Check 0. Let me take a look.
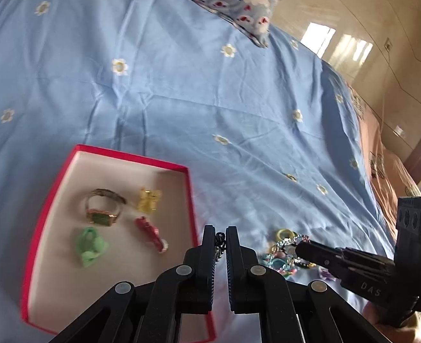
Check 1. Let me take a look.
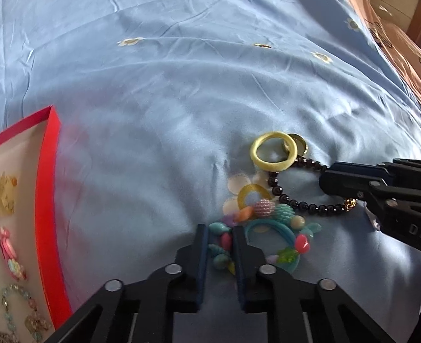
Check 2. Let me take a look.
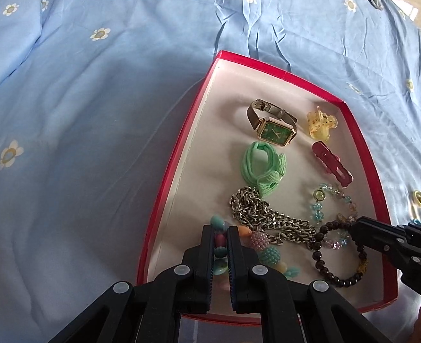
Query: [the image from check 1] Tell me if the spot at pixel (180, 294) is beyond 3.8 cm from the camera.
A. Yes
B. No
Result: A
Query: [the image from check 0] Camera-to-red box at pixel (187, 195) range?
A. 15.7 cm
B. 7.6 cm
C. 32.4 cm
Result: C
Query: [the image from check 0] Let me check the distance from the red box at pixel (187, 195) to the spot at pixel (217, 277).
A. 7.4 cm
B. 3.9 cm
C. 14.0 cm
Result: C
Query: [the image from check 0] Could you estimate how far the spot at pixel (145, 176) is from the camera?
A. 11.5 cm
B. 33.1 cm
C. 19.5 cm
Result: B
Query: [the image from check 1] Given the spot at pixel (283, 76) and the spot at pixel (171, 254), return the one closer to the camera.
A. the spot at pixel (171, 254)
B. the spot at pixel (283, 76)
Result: A
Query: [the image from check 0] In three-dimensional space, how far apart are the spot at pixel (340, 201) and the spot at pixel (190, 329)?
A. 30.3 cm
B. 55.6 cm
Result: B
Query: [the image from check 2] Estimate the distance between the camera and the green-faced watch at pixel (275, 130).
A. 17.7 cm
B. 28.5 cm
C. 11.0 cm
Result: A
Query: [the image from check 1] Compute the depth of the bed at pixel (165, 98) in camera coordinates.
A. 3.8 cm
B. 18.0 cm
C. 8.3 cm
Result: B
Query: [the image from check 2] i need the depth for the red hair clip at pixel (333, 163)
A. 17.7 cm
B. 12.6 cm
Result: A
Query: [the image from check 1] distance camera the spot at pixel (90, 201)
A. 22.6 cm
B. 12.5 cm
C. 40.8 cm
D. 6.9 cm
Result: B
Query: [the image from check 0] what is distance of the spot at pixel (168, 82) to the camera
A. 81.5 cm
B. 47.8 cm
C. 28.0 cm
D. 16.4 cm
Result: B
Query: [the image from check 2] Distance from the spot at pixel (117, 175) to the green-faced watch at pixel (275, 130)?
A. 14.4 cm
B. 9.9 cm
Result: A
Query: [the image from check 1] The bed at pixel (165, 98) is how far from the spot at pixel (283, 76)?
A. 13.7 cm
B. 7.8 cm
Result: A
